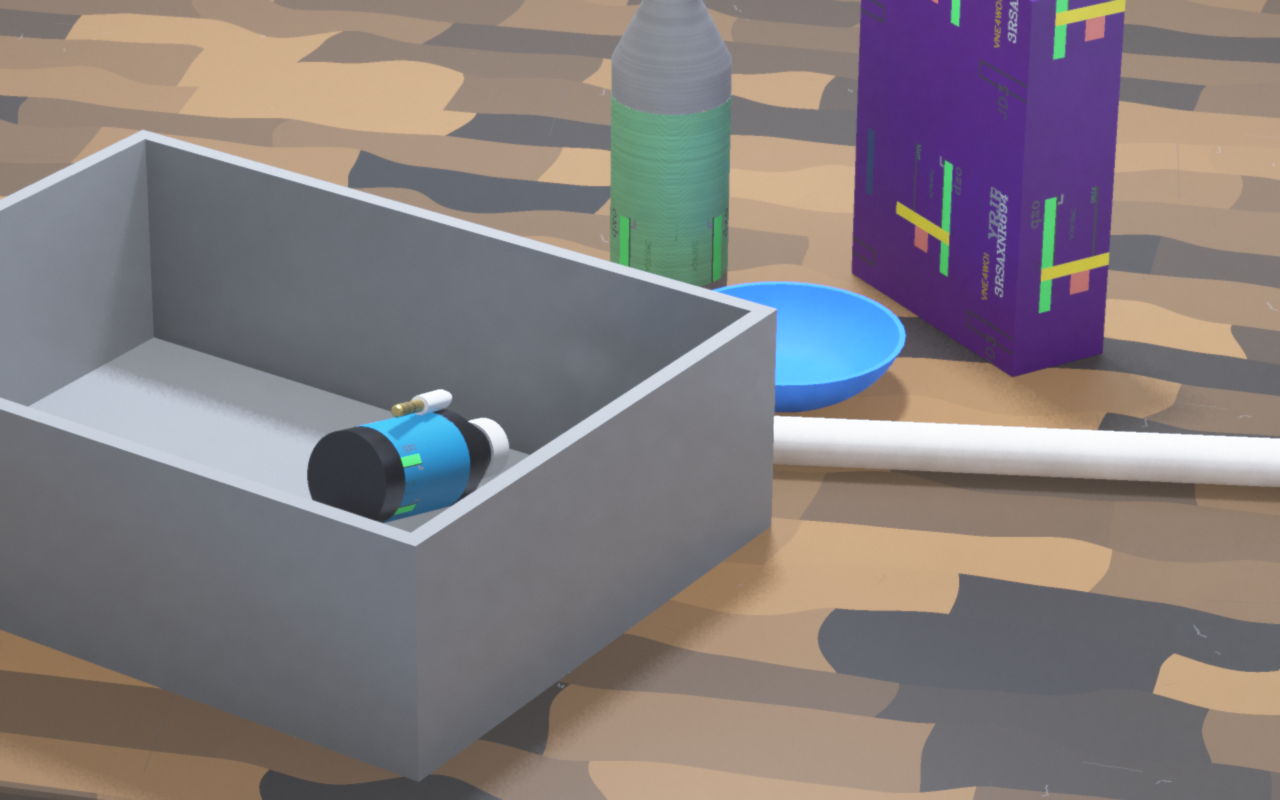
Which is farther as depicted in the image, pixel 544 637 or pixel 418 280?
pixel 418 280

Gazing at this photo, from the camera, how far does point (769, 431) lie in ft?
6.975

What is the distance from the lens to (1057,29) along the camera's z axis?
2.231 metres

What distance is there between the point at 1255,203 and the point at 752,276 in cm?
31.9

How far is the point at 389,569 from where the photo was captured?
188.9cm

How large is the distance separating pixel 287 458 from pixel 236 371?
10.8 cm

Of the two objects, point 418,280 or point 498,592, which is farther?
point 418,280

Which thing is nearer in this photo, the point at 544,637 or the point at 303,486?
the point at 544,637

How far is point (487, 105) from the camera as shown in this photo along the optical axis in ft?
8.696

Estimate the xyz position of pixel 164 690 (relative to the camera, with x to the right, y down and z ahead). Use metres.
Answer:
(-0.222, 0.135, 1.999)

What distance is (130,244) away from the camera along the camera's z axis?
229.9cm

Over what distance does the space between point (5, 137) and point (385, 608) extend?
2.589 ft

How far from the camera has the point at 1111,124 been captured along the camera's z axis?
2276 millimetres

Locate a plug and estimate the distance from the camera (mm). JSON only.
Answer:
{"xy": [423, 404], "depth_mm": 2112}

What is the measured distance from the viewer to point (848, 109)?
265.1cm

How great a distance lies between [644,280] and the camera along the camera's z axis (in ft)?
6.986

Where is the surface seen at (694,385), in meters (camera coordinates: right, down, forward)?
(0.026, -0.007, 2.050)

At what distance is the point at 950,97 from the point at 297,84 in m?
0.537
